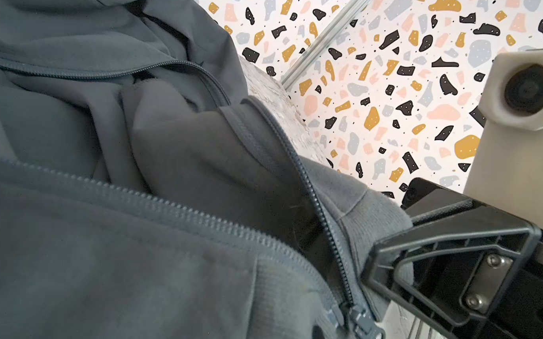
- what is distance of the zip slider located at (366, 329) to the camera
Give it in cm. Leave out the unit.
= 9.8
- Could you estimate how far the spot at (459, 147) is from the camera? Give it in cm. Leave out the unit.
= 63.5
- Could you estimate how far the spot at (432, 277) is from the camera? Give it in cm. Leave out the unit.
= 12.9
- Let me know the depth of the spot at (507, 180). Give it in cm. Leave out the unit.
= 12.7
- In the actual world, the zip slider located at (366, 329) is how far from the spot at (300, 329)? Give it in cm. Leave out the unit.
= 4.6
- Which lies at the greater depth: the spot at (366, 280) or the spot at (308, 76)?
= spot at (308, 76)
